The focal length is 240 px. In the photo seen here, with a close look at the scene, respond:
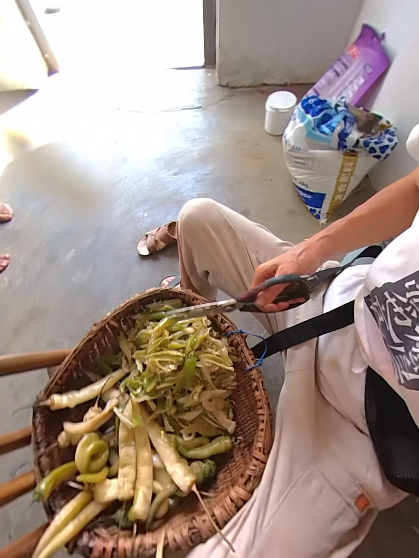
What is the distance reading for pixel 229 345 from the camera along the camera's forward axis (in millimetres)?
446

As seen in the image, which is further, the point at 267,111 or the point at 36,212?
the point at 267,111

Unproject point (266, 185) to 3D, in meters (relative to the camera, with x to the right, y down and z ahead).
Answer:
(0.285, -0.472, 1.225)

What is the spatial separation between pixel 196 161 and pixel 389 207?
113.0cm

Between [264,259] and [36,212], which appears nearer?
[264,259]

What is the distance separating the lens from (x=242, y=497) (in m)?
0.326

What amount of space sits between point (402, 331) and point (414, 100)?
3.966ft

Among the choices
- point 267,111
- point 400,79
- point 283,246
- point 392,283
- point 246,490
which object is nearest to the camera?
point 392,283

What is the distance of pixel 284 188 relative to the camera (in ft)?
3.997

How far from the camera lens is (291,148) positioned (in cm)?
102.8

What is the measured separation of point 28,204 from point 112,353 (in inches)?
39.56

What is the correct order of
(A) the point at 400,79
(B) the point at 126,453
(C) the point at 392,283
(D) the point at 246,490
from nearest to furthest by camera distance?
1. (C) the point at 392,283
2. (D) the point at 246,490
3. (B) the point at 126,453
4. (A) the point at 400,79

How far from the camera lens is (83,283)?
0.924 m

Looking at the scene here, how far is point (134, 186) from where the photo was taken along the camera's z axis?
3.778 ft

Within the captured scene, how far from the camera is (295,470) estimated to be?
13.08 inches

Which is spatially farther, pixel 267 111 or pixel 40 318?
pixel 267 111

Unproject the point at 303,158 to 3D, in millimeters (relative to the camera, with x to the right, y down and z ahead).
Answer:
(394, -504, 1017)

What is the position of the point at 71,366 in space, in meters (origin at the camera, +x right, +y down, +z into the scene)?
(-0.235, 0.150, 0.416)

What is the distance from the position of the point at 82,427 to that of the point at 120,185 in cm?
104.8

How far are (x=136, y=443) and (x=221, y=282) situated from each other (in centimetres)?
31.7

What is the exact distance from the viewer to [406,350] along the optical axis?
25.6 centimetres

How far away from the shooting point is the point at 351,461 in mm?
343

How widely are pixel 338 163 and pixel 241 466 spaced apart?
1.062 meters
